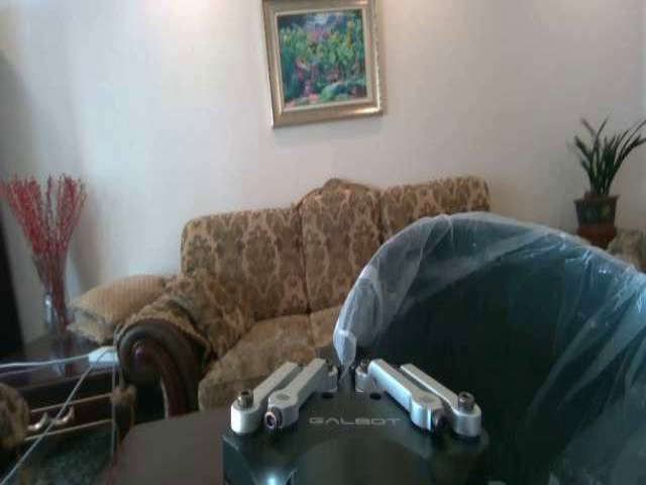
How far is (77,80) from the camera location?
2.136 metres

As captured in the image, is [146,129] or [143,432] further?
[146,129]

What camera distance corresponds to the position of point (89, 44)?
212.9 centimetres

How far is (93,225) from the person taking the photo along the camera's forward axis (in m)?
2.203

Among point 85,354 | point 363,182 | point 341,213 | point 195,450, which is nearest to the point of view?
point 195,450

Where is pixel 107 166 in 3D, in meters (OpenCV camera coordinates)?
(-1.462, -0.394, 2.193)

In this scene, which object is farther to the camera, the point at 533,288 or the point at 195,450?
the point at 195,450

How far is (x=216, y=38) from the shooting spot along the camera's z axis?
2.220 m

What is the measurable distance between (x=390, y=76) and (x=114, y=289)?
2076mm

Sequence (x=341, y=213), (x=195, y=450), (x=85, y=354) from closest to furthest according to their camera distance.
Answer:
(x=195, y=450) → (x=85, y=354) → (x=341, y=213)

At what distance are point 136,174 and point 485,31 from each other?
2.628 m

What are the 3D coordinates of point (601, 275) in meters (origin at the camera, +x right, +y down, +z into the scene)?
(0.195, 0.016, 0.229)

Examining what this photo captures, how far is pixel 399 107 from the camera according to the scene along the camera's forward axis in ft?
7.922

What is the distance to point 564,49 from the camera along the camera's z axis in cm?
253.1

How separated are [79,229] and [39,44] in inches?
35.48

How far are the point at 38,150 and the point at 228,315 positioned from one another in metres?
1.624

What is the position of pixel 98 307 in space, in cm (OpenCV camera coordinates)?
(-122.1, 25.4, 175.6)

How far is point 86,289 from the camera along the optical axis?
220.7cm

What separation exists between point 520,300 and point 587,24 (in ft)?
10.655

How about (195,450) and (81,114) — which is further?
(81,114)

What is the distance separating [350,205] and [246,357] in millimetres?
1003

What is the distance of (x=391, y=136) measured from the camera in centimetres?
242.0

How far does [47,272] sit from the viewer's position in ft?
6.537
